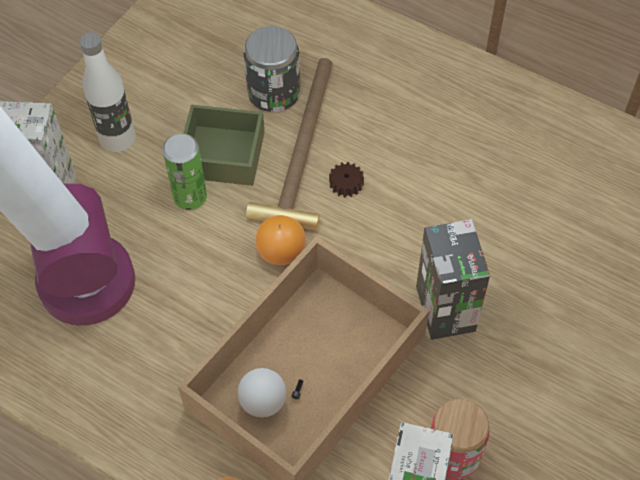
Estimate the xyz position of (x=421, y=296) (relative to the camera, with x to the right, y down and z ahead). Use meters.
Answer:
(0.148, 0.083, 1.546)

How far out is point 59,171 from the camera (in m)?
1.589

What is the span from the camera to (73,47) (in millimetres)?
2674

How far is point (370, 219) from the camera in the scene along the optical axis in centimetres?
164.0

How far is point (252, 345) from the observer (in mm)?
1525

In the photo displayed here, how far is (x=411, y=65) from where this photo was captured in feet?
5.915

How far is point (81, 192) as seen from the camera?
57.77 inches

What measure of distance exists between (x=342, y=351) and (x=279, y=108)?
44.7 cm

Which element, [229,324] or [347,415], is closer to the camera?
[347,415]

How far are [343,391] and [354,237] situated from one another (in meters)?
0.257

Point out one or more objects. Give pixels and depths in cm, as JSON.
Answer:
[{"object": "bin", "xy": [227, 142], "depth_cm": 171.7}, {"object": "gear", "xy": [346, 179], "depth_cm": 165.5}]

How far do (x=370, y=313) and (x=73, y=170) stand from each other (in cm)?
52.3

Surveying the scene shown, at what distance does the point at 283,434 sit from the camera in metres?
1.454

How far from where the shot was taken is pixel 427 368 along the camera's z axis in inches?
59.35

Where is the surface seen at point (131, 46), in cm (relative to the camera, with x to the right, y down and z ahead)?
(-32.6, -33.5, 183.1)

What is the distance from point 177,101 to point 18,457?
0.831 m

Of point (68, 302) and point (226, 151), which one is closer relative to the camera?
point (68, 302)

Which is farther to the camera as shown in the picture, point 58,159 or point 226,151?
point 226,151
